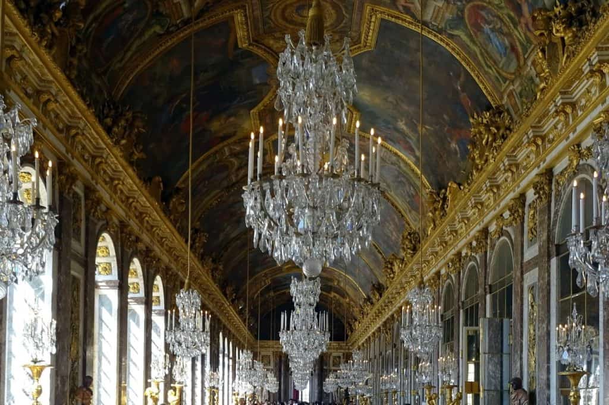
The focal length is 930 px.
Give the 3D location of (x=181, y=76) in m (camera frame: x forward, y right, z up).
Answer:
(22.69, -3.02, 3.10)

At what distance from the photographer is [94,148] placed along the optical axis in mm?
18438

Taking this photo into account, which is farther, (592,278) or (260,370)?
(260,370)

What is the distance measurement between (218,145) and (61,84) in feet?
48.8

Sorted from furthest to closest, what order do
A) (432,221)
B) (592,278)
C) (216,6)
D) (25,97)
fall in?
(432,221) → (216,6) → (25,97) → (592,278)

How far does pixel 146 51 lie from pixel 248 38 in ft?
10.3

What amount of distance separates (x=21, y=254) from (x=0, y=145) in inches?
37.7

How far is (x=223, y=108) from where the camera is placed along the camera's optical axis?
2672 cm

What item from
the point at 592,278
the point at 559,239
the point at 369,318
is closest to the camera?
the point at 592,278

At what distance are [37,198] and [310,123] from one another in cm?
353

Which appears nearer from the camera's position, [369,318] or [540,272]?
[540,272]

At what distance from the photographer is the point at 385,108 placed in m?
26.2

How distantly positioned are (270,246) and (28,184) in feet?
20.3

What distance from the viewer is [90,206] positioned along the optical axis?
18703mm

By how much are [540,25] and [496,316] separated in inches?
312

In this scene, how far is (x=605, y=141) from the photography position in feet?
26.2

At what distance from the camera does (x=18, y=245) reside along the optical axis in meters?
7.95

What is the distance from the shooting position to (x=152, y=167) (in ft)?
84.8

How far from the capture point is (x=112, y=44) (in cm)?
1897

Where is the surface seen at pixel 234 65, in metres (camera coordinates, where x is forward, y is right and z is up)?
(23.97, -1.81, 3.56)

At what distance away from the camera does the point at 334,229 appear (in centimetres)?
1043

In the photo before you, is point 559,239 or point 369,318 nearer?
point 559,239

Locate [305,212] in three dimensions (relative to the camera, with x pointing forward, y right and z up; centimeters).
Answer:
(1027, 2, -11)
